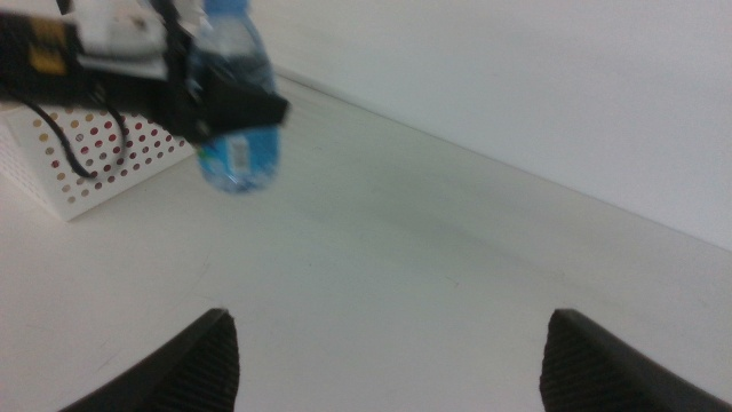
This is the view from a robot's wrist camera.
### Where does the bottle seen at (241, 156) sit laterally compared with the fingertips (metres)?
From here, 0.093 metres left.

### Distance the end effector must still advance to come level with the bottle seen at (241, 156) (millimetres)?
Approximately 246 millimetres.

